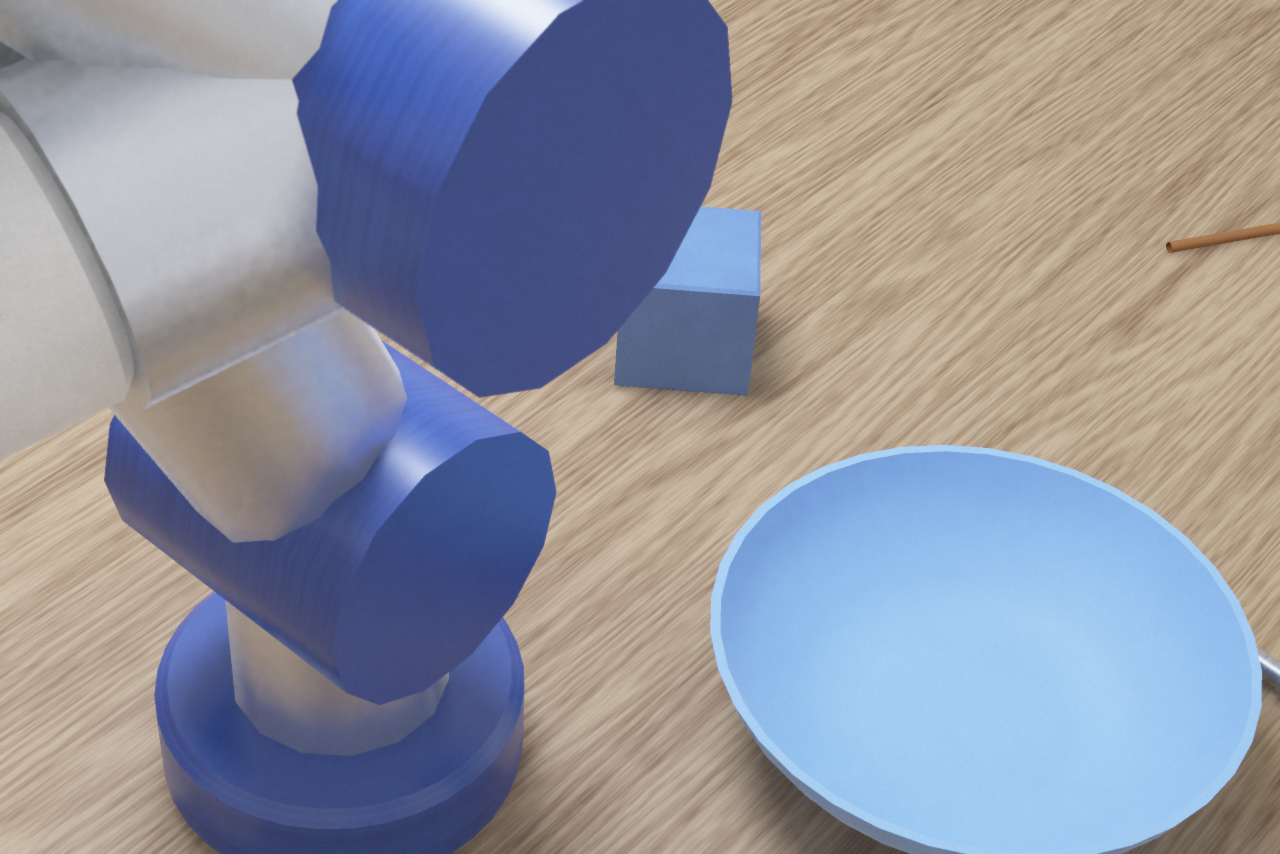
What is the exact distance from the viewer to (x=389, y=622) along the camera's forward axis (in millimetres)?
572

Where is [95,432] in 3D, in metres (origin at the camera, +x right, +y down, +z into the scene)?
(-0.191, 0.002, 0.775)

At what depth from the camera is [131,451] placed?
1.926 feet

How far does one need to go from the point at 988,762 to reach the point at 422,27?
38.9 centimetres

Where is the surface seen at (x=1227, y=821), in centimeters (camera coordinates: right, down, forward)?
(18.1, 12.1, 67.8)

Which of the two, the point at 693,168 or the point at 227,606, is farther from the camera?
the point at 227,606

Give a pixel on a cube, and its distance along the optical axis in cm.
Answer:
[699, 311], 78.2 cm

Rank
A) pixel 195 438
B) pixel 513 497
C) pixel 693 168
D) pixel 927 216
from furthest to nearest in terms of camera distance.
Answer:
pixel 927 216 → pixel 513 497 → pixel 195 438 → pixel 693 168

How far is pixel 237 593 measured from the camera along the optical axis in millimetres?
582

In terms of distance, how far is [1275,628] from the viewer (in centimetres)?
73.9

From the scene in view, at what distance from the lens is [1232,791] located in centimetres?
68.7

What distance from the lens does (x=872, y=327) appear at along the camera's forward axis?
2.765 feet

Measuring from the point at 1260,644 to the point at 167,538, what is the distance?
0.36 meters

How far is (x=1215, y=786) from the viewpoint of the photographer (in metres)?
0.63

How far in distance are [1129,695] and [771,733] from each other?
4.80 inches

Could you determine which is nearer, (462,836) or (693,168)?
(693,168)

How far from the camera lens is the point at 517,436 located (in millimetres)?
576

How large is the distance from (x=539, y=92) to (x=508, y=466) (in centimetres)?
22.4
